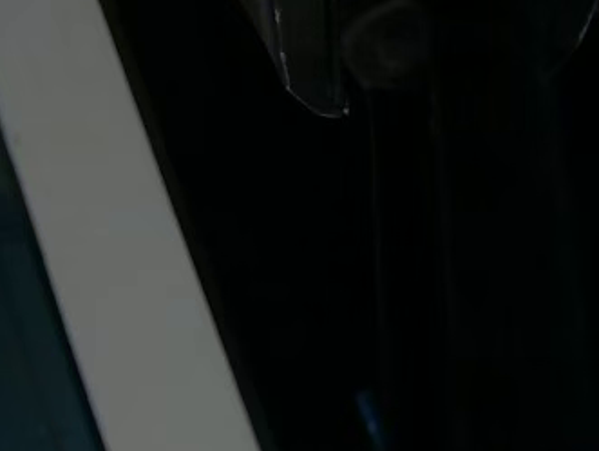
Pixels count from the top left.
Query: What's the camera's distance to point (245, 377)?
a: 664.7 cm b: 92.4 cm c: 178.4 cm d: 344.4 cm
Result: b
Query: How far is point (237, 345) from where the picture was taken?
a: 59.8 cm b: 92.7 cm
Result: b
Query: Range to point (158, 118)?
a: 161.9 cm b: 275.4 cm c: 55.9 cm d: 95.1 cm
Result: d
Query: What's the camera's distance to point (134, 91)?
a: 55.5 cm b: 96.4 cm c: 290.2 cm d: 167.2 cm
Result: b
